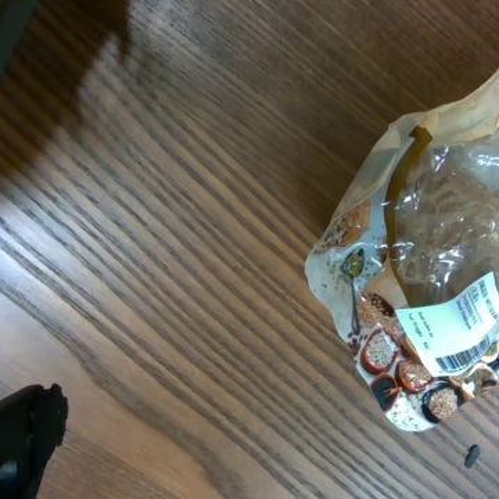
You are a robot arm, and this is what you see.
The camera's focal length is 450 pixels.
Would the tool's pointing direction hit within 40 mm of the white barcode label seen at (452, 327)? Reply YES or NO.
NO
So how far away from us is the white barcode label seen at (452, 327) in this picture (millimetres)?
approx. 174 mm
